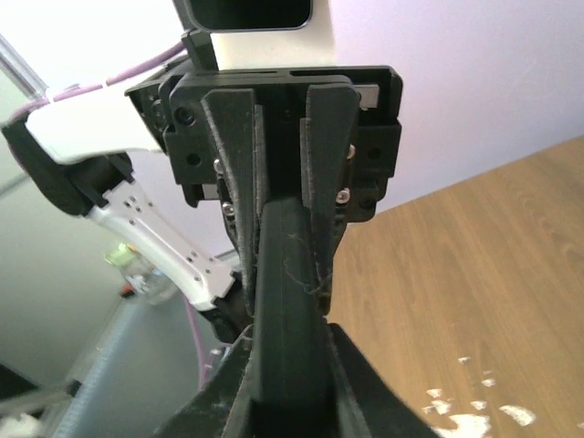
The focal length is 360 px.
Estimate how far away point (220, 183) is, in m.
0.154
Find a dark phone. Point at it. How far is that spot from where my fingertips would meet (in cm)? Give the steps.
Where the fingertips would meet: at (295, 343), depth ≈ 9.6 cm
Dark phone: at (215, 15), depth ≈ 12.9 cm
Forward = object depth - fingertip depth = 12.9 - 9.6 = 3.3 cm
Right of the fingertips ≈ -2.9 cm
Down from the fingertips ≈ -10.7 cm
Distance = sqrt(forward^2 + right^2 + down^2) = sqrt(3.3^2 + (-2.9)^2 + (-10.7)^2) = 11.6 cm
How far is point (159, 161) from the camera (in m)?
0.749
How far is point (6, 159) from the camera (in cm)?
81.1
